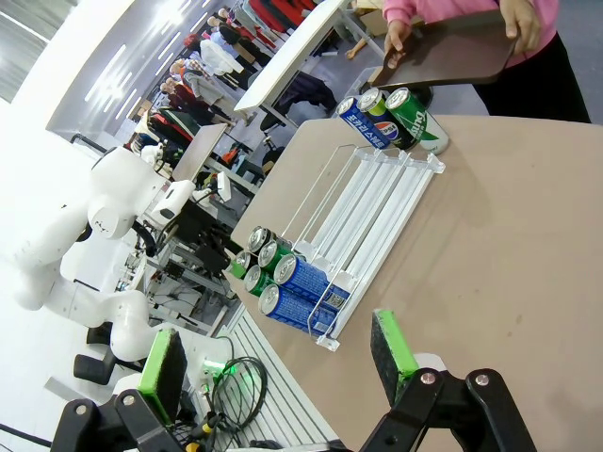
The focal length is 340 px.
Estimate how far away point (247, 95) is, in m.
2.37
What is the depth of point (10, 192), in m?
2.78
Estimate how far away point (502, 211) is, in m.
0.44
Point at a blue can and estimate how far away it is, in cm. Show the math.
Location: (364, 128)
Opposite edges: (341, 101), (387, 147)
Size in pixels = sqrt((387 - 341)**2 + (147 - 101)**2) = 65 px
Physical size ~ 14.1 cm
Distance = focal length * physical size / size in pixels = 340 * 14.1 / 65 = 73.8 cm
